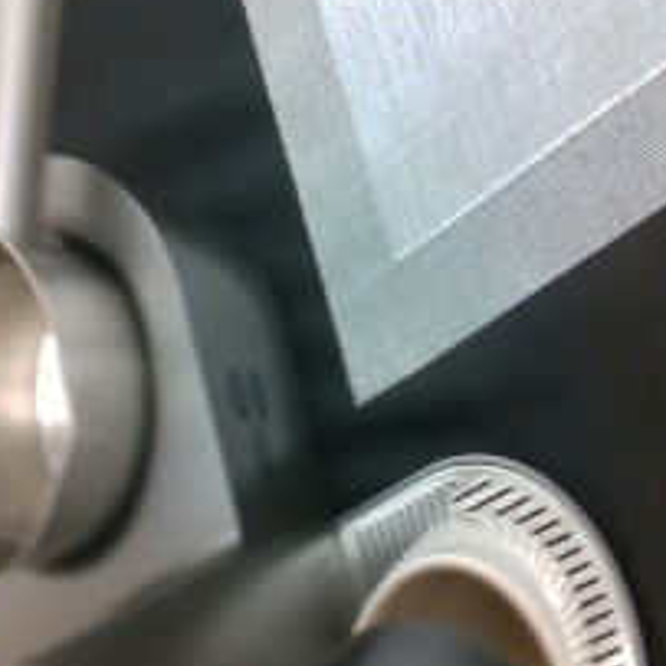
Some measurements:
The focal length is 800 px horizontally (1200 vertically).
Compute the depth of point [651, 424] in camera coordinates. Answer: ~40.1 centimeters
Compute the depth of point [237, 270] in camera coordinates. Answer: ~41.2 centimeters
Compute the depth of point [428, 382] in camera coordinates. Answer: ~43.6 centimeters
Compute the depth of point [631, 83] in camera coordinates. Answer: ~40.9 centimeters
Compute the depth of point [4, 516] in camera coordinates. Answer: ~37.0 centimeters
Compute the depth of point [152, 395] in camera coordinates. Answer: ~33.7 centimeters
